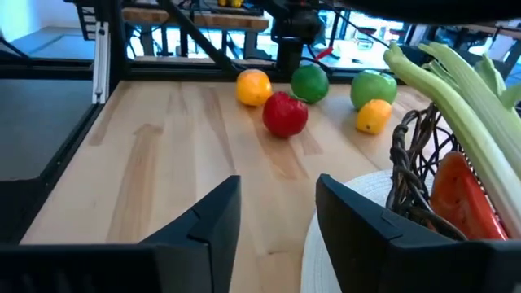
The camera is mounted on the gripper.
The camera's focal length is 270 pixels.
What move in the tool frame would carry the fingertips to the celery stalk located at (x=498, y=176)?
6.4 inches right, 1.2 inches down and 3.0 inches forward
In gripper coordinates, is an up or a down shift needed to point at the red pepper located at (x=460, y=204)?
down
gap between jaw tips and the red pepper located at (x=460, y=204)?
around 7.4 inches
